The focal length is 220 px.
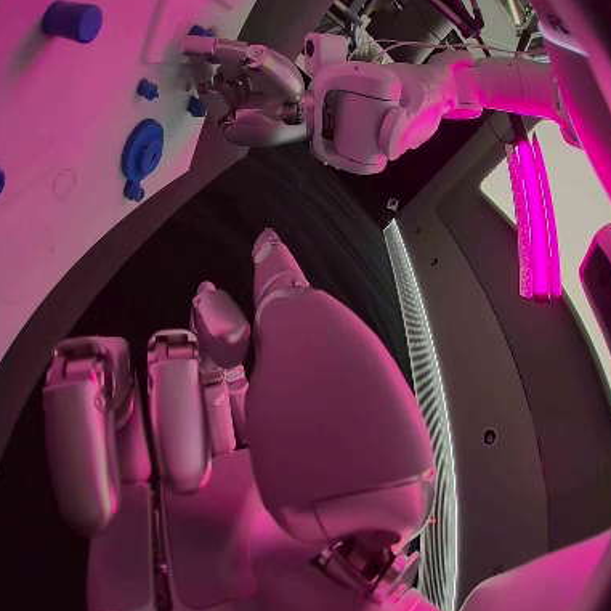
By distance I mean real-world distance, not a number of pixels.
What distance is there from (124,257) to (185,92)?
0.734 feet

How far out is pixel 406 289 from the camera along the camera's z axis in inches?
82.03

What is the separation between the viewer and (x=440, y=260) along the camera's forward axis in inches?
75.83

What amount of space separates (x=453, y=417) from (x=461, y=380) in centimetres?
21.3

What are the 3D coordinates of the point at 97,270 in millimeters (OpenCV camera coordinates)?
(-277, -44, 201)

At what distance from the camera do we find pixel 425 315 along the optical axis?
1.756 meters

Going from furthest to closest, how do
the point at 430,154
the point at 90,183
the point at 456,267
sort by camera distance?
the point at 430,154 → the point at 456,267 → the point at 90,183

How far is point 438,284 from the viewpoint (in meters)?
1.808

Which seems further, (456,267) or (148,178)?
(456,267)

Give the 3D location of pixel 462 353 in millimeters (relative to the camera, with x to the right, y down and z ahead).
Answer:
(1121, 250, 1317)

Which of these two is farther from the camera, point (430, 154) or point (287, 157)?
point (430, 154)

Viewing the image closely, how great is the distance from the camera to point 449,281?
1720 millimetres

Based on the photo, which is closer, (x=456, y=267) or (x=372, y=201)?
(x=456, y=267)

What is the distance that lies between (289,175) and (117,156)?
64.56 inches

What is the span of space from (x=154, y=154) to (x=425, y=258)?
94.75 inches

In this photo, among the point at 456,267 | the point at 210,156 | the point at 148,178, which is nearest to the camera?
the point at 148,178

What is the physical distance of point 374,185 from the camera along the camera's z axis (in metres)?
2.834

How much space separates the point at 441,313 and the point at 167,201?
191.3cm

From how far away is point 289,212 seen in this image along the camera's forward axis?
1.252 m

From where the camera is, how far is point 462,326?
1.424 meters

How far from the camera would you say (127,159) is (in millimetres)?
150

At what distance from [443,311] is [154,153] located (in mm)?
1963

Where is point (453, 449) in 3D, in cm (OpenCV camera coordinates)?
(86.7, 62.8, 98.4)
